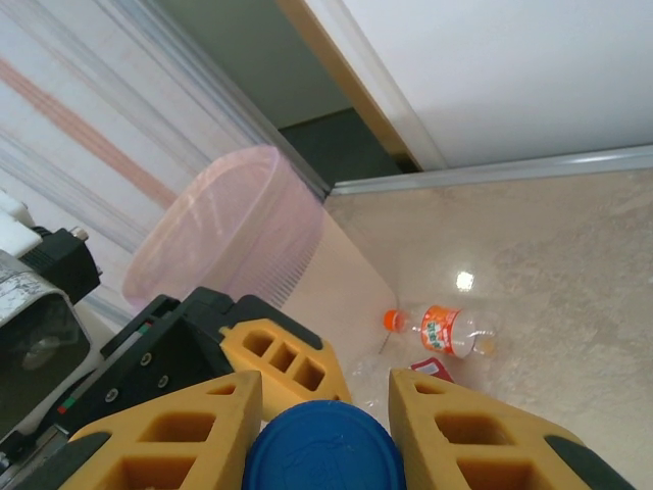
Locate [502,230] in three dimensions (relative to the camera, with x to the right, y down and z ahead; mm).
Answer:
(257, -18, 576)

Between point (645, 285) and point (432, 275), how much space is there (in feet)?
0.845

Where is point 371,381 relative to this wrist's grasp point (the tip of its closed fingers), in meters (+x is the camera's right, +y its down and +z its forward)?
(0.058, 0.137, 0.402)

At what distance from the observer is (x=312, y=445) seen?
7.2 cm

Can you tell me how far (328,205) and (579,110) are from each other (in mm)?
513

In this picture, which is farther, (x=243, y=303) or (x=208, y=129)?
(x=208, y=129)

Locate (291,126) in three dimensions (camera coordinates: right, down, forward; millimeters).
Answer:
(-294, -1042, 3597)

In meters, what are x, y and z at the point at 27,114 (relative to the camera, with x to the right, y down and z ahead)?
(-0.463, -0.199, 0.621)

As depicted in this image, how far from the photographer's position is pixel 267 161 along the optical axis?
50.2 centimetres

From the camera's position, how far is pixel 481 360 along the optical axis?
481mm

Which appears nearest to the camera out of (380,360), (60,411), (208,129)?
(60,411)

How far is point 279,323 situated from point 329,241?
343 millimetres

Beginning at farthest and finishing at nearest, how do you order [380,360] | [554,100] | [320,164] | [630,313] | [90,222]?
[320,164], [90,222], [554,100], [380,360], [630,313]

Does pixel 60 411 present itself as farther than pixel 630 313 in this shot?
No

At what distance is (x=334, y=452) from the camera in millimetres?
72

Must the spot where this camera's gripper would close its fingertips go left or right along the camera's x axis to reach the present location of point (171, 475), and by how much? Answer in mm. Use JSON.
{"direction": "left", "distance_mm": 23}

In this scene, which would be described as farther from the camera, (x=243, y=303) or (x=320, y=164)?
(x=320, y=164)

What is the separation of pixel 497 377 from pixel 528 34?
0.441 meters

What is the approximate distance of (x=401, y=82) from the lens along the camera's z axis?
703mm

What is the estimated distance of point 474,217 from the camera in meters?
0.623

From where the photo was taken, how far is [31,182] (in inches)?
24.76

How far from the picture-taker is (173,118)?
76.4 cm

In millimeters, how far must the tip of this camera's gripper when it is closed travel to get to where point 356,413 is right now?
18

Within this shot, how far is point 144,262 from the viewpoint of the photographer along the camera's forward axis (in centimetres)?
55.9

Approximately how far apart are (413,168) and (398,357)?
0.473 metres

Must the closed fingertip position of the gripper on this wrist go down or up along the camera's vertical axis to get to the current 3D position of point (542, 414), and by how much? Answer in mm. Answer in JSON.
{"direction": "down", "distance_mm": 143}

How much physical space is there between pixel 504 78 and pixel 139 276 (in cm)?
60.0
